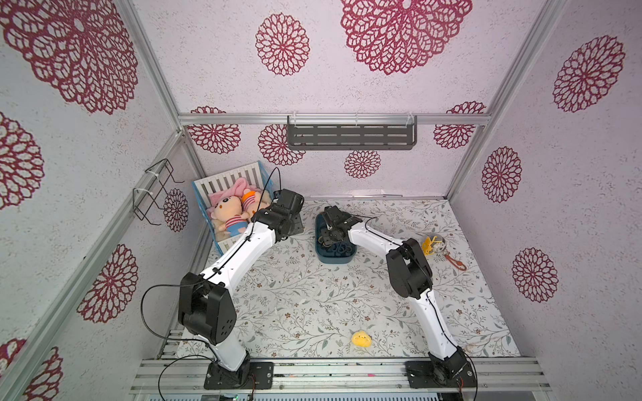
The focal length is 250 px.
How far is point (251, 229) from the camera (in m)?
0.554
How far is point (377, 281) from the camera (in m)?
0.965
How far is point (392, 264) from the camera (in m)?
0.614
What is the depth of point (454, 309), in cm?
89.1
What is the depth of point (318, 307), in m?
0.899
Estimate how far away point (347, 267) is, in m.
1.000
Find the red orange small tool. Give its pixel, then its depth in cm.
(456, 263), 100.8 cm
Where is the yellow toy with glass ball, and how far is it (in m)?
(433, 244), 0.989 m
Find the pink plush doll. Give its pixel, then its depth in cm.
(225, 206), 98.5 cm
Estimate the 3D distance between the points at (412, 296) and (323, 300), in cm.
37.2
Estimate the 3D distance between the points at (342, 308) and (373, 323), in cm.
11.5
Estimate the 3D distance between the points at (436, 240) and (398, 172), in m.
0.383
